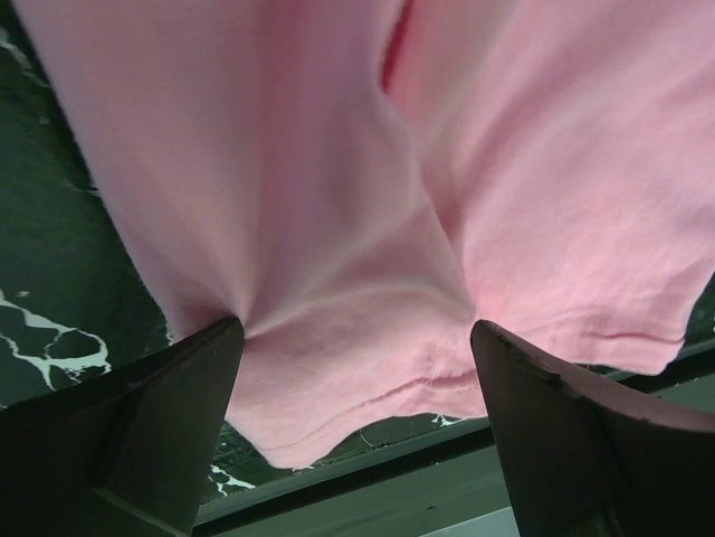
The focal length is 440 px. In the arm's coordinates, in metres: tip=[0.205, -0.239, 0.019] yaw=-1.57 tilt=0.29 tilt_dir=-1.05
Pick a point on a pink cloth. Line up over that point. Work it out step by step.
Pink cloth: at (343, 181)
Spot straight below the gripper: (352, 324)
Offset right in the picture ≈ -0.002 m
Offset up in the picture ≈ 0.053 m
Picture right, in the arm's axes = (cos(yaw), sin(yaw)) = (cos(-1.57), sin(-1.57)) = (0.001, -1.000)
Picture up, in the arm's axes = (-sin(yaw), cos(yaw)) = (1.000, 0.001)
Move = offset right · picture right + offset up · picture up = -0.002 · (0.001, -1.000) + 0.053 · (1.000, 0.001) = (0.053, 0.002) m
New position = tip + move = (0.205, -0.239) + (0.053, 0.002) = (0.258, -0.237) m
Distance to move = √(0.053² + 0.002²) = 0.053 m
Lined up before the move (within 0.02 m)? 0.053 ≥ 0.02, so no
